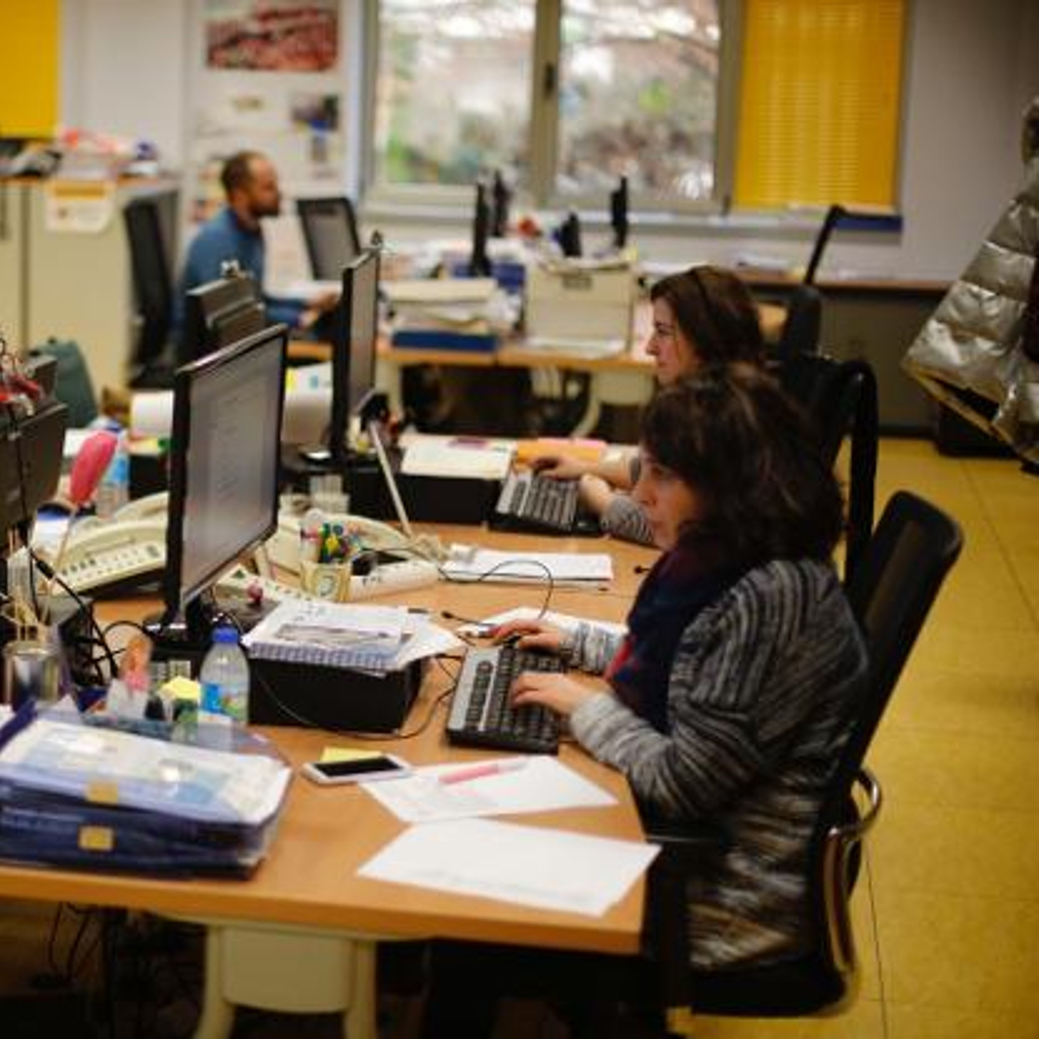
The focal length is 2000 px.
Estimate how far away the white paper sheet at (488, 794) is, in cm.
261.5
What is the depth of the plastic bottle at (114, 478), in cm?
419.9
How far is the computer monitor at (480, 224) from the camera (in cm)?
771.9
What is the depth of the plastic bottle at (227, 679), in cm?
282.2
